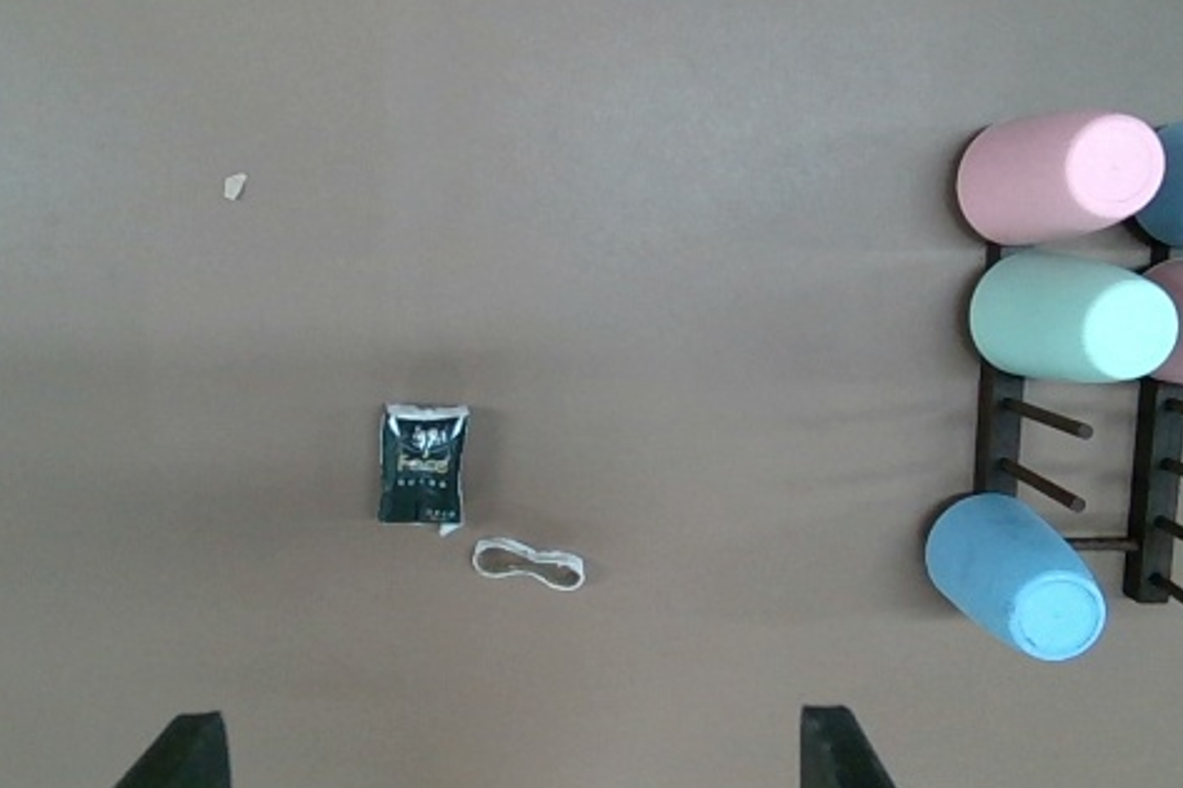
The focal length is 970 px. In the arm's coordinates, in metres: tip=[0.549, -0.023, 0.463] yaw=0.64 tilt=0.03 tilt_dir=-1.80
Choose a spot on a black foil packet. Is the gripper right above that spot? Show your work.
Black foil packet: at (421, 439)
Going straight down, the gripper lands at: (572, 370)
Gap right in the image: about -0.093 m
Gap up in the image: about -0.038 m
Image right, in the arm's axes = (cos(yaw), sin(yaw)) = (cos(0.64), sin(0.64)) = (0.802, 0.597)
Image up, in the arm's axes = (-sin(yaw), cos(yaw)) = (-0.597, 0.802)
Move = gap right * image right + gap up * image up = -0.093 * (0.802, 0.597) + (-0.038) * (-0.597, 0.802) = (-0.052, -0.086) m
Goal = tip + move = (0.549, -0.023) + (-0.052, -0.086) = (0.497, -0.109) m
Length of the move = sqrt((-0.052)^2 + (-0.086)^2) = 0.100 m
Lined up (within 0.02 m)? 0.100 >= 0.02, so no
